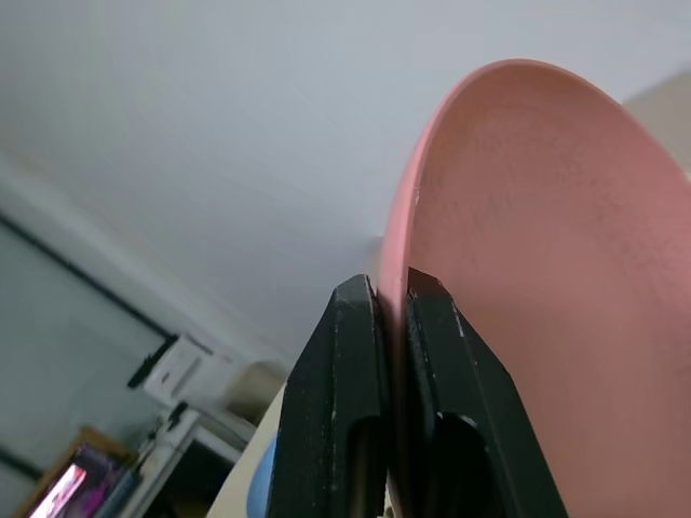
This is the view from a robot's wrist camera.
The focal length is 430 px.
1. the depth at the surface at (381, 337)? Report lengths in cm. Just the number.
7.0
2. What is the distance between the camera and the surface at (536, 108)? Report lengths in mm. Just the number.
154
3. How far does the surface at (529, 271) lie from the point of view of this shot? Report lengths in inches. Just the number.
5.8
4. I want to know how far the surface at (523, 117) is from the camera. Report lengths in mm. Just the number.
151
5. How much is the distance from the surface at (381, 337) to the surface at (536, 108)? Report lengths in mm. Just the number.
125
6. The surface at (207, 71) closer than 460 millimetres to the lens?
No
